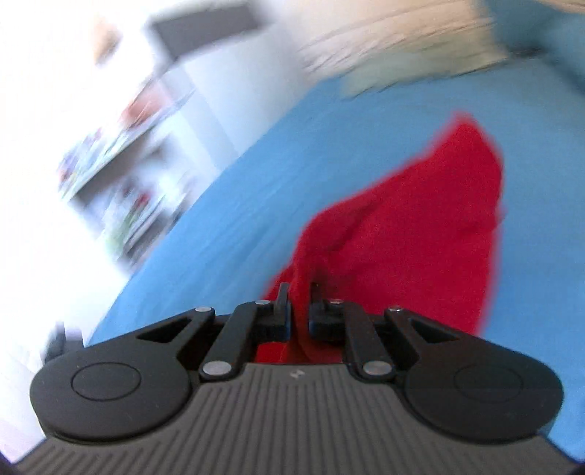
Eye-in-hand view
Where along the depth axis is point (339, 79), counting from the camera?
A) 287 mm
B) 562 mm
C) 1103 mm
Answer: C
From the viewpoint of this shot, is point (283, 251) under 200 mm away?
A) Yes
B) No
Answer: B
How far into the scene is point (208, 97), counting from the camera?
A) 537 mm
B) 991 mm
Answer: B
Can you tell how far point (329, 79) is from the camera?
A) 252 mm
B) 1180 mm
C) 421 mm
D) 705 mm
Answer: B
Checking: how far is point (223, 257) from my camera right now?
A) 1354 mm
B) 422 mm
C) 756 mm
Answer: B
Point (493, 133) and point (526, 253): which is further from the camera?
A) point (526, 253)
B) point (493, 133)
Answer: B
